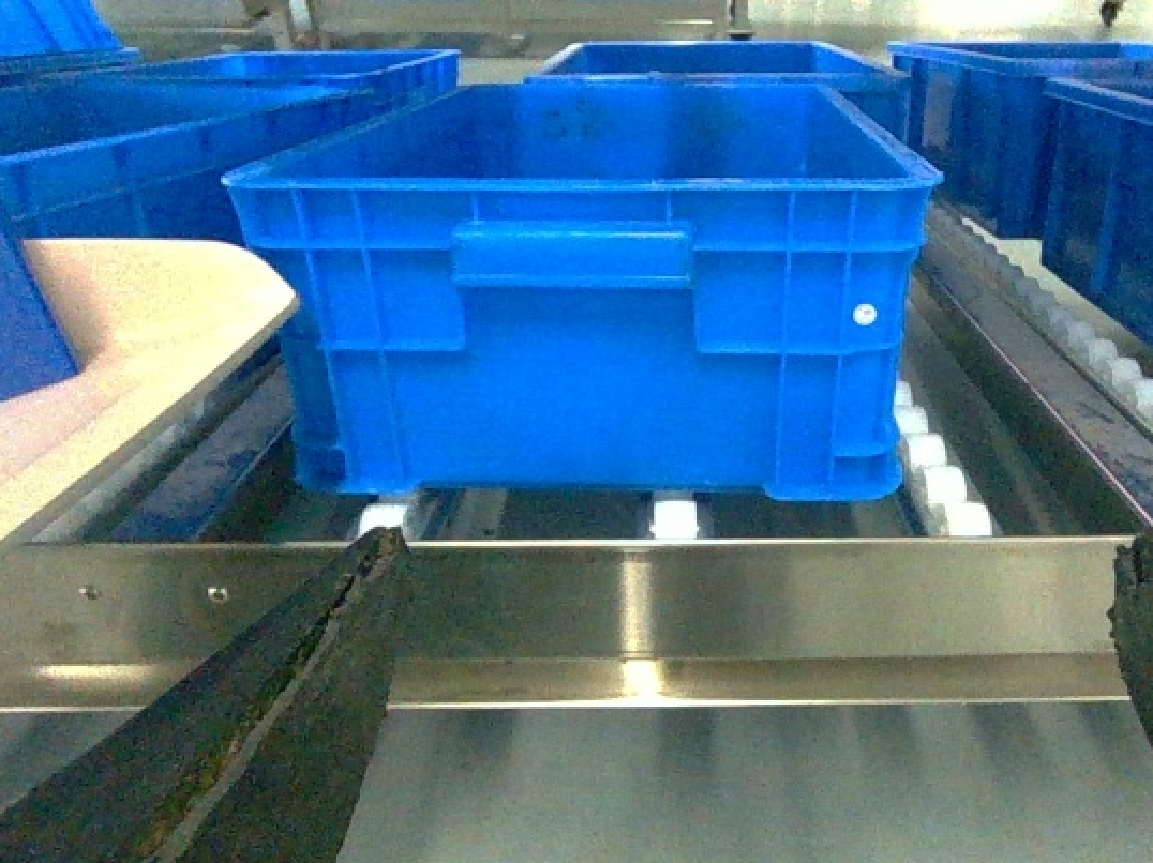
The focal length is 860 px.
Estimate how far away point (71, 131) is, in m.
0.813
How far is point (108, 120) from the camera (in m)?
0.823
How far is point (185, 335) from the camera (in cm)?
36.7
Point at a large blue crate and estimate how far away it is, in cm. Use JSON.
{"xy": [588, 298], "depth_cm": 39.1}
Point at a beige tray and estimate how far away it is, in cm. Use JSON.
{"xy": [108, 362], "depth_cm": 34.7}
